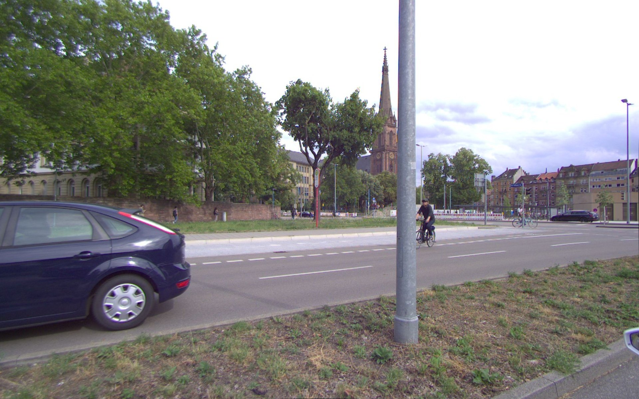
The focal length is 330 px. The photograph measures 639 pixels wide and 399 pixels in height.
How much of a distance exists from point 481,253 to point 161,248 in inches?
362

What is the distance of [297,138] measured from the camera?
2579 centimetres

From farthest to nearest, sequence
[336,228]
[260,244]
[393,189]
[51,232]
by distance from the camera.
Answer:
[336,228]
[260,244]
[51,232]
[393,189]

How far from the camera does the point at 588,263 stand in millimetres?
7281

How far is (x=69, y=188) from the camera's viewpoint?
141 ft

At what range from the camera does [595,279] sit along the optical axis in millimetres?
5800

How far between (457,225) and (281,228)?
11819 mm

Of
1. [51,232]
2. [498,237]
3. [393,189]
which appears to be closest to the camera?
[393,189]

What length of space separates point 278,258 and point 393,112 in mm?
7164

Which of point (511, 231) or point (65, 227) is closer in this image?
point (65, 227)

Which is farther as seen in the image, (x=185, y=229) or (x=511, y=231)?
(x=511, y=231)

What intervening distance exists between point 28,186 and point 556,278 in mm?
60918

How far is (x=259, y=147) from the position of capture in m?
39.9

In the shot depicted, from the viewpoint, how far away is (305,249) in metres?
12.1

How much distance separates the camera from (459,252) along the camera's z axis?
1029 centimetres

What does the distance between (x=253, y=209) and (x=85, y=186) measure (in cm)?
2134

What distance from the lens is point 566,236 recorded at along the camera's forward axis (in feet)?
49.5

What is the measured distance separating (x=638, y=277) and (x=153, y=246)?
8.46m

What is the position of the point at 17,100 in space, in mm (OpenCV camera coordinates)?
(-18183, -5814, 19600)

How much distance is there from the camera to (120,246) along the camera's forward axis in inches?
149

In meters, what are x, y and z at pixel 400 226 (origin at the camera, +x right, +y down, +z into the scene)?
(0.80, 0.24, 3.33)

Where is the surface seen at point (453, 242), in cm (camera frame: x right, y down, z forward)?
(551, 165, 1373)
